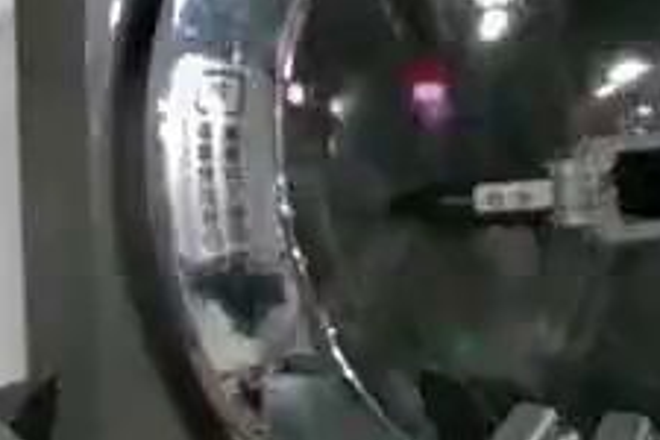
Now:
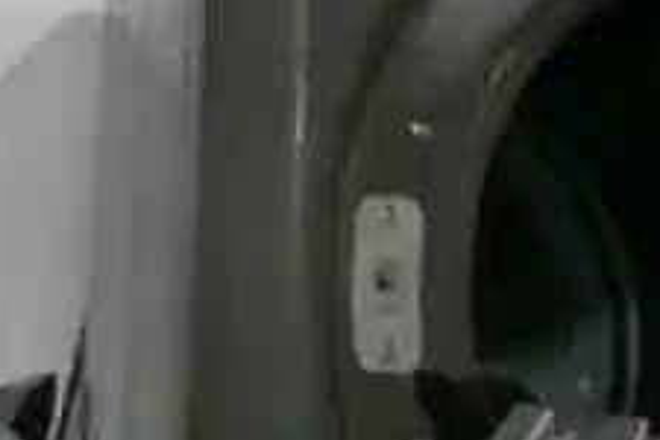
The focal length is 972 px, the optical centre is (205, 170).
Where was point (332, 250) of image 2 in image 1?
[128, 153]
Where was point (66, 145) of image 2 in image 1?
hidden
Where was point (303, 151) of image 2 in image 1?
[95, 71]
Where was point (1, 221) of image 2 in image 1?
out of view
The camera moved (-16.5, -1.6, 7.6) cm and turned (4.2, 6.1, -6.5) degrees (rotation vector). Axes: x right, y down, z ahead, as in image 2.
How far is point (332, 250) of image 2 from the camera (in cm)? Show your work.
Match in image 1: (128, 153)
Lens distortion: small
With the camera's turn undone = (128, 153) rotated by (-4.2, -6.1, 6.5) degrees = (21, 210)
Parallax in x = 21 - 332 = -311 px
Pixels from centre = 21 - 205 = -184 px
Depth = (focal length * move right - pixels from centre * move ahead) / parallax = (972 * (-16.5) - (-184) * 7.6) / (-311) = (-16038 - (-1398.4)) / (-311) = -14639.6 / (-311) = 47.1 cm
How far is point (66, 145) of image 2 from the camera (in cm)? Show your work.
Match in image 1: hidden, so can't triangulate
Depth by eye: about 120.6 cm
